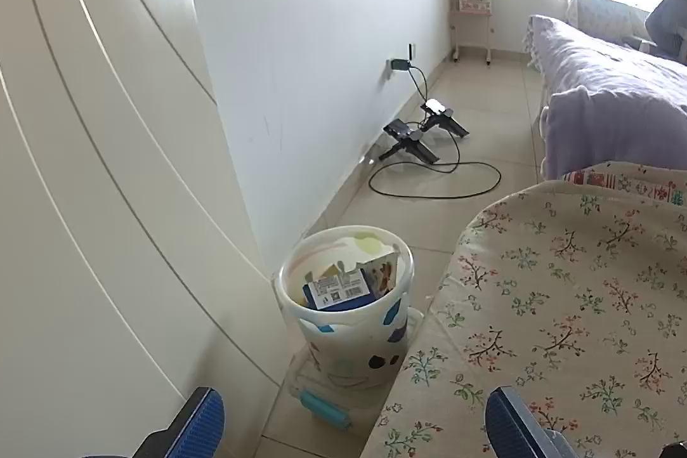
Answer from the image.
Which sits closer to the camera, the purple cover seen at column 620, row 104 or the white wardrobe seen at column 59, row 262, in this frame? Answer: The white wardrobe
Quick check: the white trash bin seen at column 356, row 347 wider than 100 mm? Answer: Yep
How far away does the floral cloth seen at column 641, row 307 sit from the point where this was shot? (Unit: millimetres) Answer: Roughly 419 mm
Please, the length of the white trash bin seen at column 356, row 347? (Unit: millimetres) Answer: Roughly 253 mm
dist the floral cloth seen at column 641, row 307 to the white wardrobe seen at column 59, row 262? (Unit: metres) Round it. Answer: Roughly 0.66 m
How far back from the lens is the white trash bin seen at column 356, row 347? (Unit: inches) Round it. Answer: Roughly 21 in
